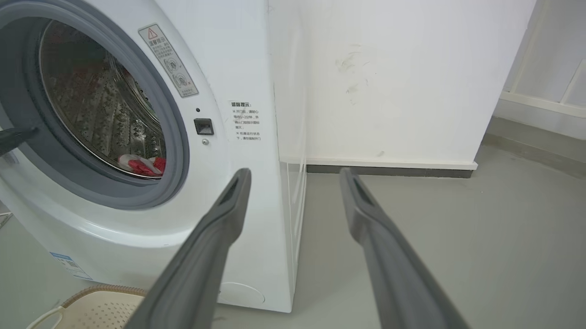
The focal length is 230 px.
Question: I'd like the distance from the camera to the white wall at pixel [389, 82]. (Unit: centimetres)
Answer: 77.1

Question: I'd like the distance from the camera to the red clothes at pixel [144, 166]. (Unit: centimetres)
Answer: 50.9

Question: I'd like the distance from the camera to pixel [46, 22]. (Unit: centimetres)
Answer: 32.1

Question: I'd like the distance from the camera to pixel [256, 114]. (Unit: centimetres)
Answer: 25.5

